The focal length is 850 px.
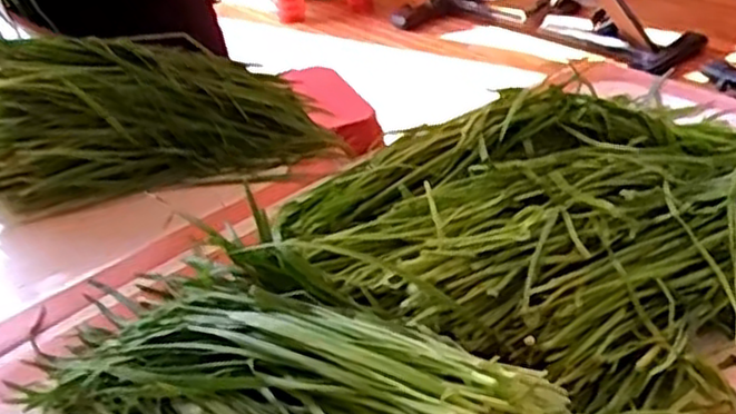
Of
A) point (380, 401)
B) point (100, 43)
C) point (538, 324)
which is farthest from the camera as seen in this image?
point (100, 43)

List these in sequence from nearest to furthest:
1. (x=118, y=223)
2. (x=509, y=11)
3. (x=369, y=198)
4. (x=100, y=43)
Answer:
(x=369, y=198)
(x=118, y=223)
(x=100, y=43)
(x=509, y=11)

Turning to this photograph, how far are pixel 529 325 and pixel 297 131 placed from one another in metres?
0.40

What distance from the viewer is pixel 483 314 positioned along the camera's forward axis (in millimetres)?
505

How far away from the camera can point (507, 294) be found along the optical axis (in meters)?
0.51

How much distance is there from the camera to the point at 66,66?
76.0cm

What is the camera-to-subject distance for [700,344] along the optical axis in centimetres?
51.5

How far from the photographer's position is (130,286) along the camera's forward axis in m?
0.63

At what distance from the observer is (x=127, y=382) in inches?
19.08

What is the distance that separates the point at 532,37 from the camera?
8.547 feet

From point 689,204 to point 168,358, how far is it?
14.42 inches

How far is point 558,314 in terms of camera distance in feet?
1.64

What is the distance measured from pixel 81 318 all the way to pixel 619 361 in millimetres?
371

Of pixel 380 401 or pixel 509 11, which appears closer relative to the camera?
pixel 380 401

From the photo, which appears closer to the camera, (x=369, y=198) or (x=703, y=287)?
(x=703, y=287)

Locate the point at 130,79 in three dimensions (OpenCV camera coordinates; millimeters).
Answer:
(-213, -115, 779)

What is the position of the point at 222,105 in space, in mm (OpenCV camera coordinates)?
(-137, -96, 809)

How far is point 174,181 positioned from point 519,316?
0.38 metres

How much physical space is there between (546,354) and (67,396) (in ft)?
0.96

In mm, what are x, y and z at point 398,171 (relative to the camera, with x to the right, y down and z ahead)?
(23, -26, 638)

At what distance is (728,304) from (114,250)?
469 millimetres

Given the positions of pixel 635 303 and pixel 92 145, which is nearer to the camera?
pixel 635 303

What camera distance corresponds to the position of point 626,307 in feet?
1.68
